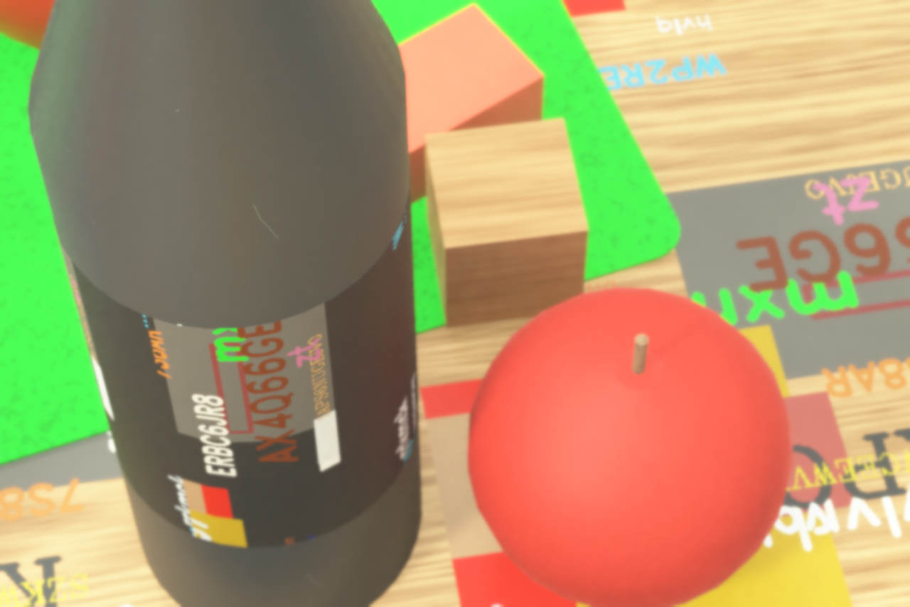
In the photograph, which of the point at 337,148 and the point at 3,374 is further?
the point at 3,374

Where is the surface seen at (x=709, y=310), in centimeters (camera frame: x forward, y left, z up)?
(43.0, -5.0, -0.1)

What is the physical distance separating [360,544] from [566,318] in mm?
59

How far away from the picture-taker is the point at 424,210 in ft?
1.65

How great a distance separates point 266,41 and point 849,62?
249 mm

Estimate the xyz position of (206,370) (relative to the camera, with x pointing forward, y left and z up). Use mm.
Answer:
(360, 41, -11)

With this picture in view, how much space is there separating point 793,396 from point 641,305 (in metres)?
0.07

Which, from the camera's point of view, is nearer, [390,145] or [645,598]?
[390,145]

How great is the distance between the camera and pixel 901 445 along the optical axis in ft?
1.54

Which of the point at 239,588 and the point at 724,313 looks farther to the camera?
the point at 724,313

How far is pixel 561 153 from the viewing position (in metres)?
0.47

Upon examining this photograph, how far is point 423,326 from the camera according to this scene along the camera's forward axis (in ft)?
1.59

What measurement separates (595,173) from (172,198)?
0.652ft

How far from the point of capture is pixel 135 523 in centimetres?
44.7

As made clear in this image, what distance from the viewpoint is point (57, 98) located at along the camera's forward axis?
32.9 centimetres

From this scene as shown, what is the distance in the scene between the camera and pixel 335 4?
322 millimetres

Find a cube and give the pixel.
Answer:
(505,221)

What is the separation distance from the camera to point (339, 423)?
0.38 m
